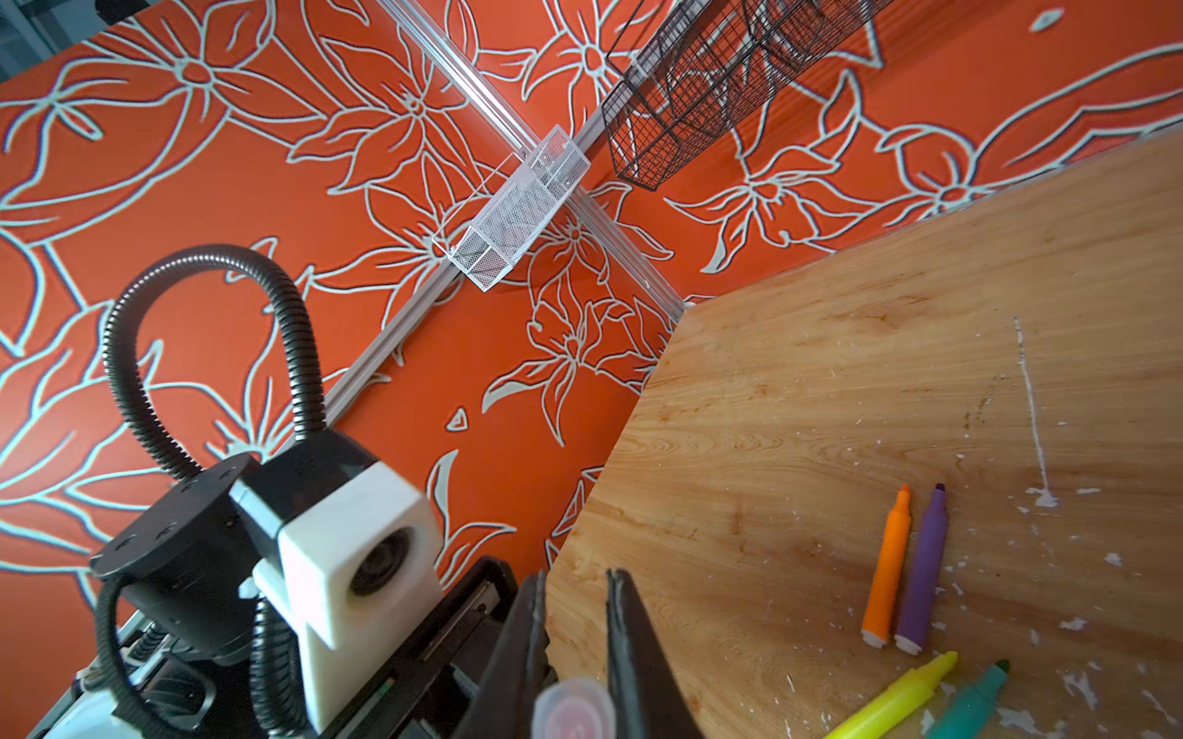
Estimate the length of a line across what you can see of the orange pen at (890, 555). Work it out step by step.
Real size: about 12.2 cm
Endpoints: (873, 646), (904, 485)
Size in the image = sqrt((904 - 873)^2 + (646 - 485)^2) = 164 px
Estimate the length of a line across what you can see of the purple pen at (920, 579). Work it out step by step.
Real size: about 12.2 cm
Endpoints: (907, 653), (939, 484)
Size in the image = sqrt((939 - 907)^2 + (653 - 484)^2) = 172 px
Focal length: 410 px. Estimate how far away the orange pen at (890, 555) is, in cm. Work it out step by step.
Distance from the camera = focal length * real size / size in the image = 410 * 12.2 / 164 = 30.5 cm
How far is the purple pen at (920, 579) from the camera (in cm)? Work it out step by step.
Distance from the camera = focal length * real size / size in the image = 410 * 12.2 / 172 = 29.1 cm
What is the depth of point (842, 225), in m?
0.63
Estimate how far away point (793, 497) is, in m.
0.43
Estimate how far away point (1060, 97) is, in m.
0.42
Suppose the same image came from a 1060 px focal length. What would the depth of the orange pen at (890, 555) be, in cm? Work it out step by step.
Distance from the camera = focal length * real size / size in the image = 1060 * 12.2 / 164 = 78.9 cm
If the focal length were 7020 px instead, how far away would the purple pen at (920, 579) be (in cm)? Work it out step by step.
Distance from the camera = focal length * real size / size in the image = 7020 * 12.2 / 172 = 497.9 cm
